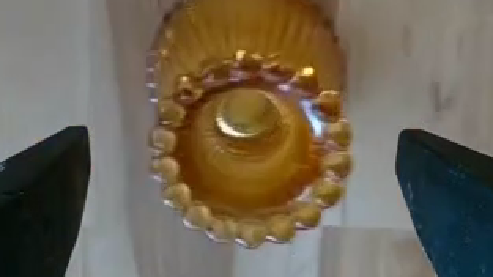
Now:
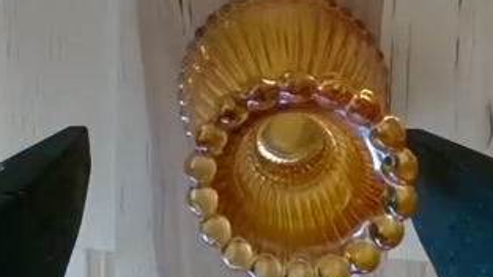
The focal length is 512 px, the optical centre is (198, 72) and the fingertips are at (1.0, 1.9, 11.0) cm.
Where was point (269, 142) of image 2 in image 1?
[228, 118]
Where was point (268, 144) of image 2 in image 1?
[227, 120]
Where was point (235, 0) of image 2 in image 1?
out of view
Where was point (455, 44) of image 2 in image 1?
[405, 27]
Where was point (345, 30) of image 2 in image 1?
[302, 15]
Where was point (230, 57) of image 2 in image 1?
[193, 41]
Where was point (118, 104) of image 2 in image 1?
[90, 89]
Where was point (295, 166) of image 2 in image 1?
[252, 139]
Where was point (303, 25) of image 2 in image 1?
[262, 11]
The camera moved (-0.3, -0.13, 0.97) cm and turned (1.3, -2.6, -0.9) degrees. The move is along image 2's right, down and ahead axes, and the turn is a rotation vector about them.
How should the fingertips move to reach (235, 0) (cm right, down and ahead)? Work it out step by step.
Match in image 1: out of view, so can't triangulate
Estimated depth ≈ 16.8 cm
Right of the camera = (x - centre x) × depth / focal length = (235 - 198) × 16.8 / 512 = 1.2 cm
Down from the camera = (y - centre y) × depth / focal length = (0 - 72) × 16.8 / 512 = -2.4 cm
Offset = (right, down, depth) - fingertips = (1.2, -2.4, 16.8) - (1.0, 1.9, 11.0) = (0.2, -4.3, 5.8) cm
Between the fingers? no
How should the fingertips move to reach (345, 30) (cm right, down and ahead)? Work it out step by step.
Match in image 1: (302, 15)
Lens distortion: small
With the camera's turn undone = (302, 15) rotated by (-1.3, 2.6, 0.9) degrees = (327, 28)
Disparity in x = 327 - 345 = -18 px
Pixels from centre = 327 - 198 = 129 px
Depth = (focal length × move right - pixels from centre × move ahead) / disparity = (512 × (-0.3) - 129 × 0.97) / (-18) = (-153.6 - 125.13) / (-18) = -278.73 / (-18) = 15.5 cm
Right of the camera = (x - centre x) × depth / focal length = (345 - 198) × 15.5 / 512 = 4.5 cm
Down from the camera = (y - centre y) × depth / focal length = (30 - 72) × 15.5 / 512 = -1.3 cm
Offset = (right, down, depth) - fingertips = (4.5, -1.3, 15.5) - (1.0, 1.9, 11.0) = (3.5, -3.2, 4.5) cm
Between the fingers? no
